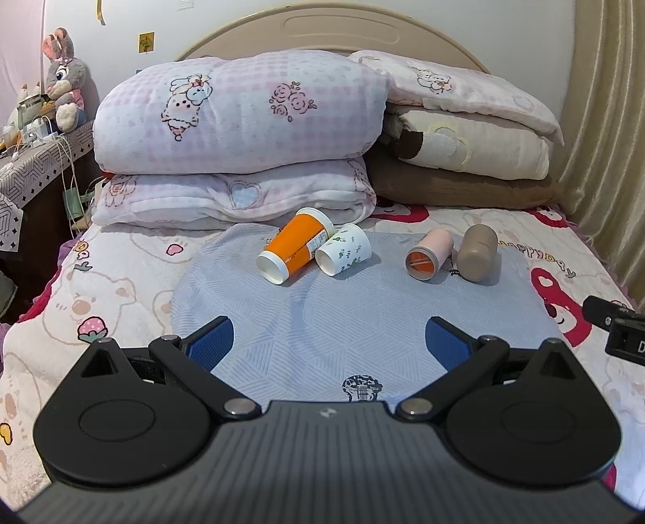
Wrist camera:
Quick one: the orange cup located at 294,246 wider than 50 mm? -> Yes
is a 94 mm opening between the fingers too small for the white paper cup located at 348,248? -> No
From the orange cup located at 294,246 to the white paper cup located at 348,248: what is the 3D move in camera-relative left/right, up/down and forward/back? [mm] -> right by 89, down by 3, forward by 14
